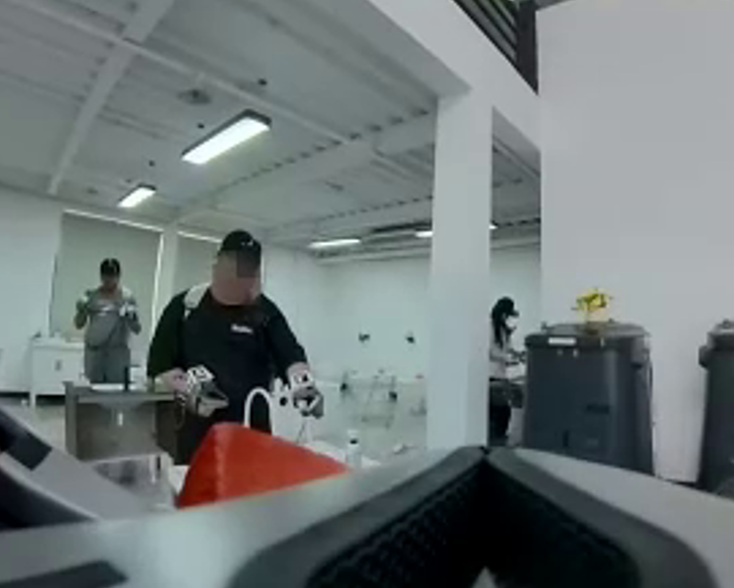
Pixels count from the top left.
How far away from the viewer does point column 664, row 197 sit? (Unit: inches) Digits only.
74.0
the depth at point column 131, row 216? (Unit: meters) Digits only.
5.486
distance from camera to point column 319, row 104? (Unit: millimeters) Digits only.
2650
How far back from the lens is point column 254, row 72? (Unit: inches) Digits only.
90.5
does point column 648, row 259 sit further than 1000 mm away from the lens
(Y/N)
Y
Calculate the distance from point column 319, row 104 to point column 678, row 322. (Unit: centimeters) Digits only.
263.4
